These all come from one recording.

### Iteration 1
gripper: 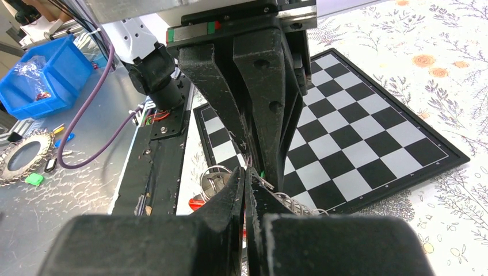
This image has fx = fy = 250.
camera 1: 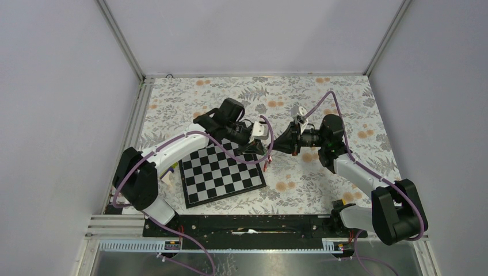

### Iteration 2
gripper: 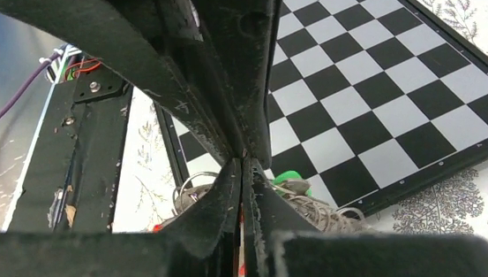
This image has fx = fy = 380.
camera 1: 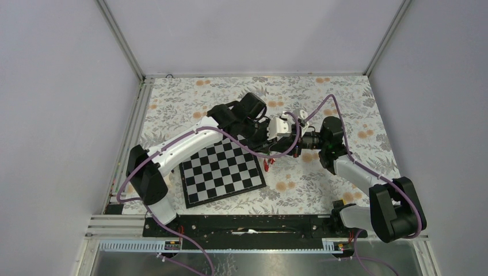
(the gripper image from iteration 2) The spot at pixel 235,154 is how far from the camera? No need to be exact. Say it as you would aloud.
fifteen centimetres
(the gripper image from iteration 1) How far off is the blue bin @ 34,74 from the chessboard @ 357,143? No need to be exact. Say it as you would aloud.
eighty-two centimetres
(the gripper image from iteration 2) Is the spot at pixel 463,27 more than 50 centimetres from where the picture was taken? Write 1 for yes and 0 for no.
0
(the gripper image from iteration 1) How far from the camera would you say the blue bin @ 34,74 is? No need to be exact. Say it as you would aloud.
sixty-seven centimetres
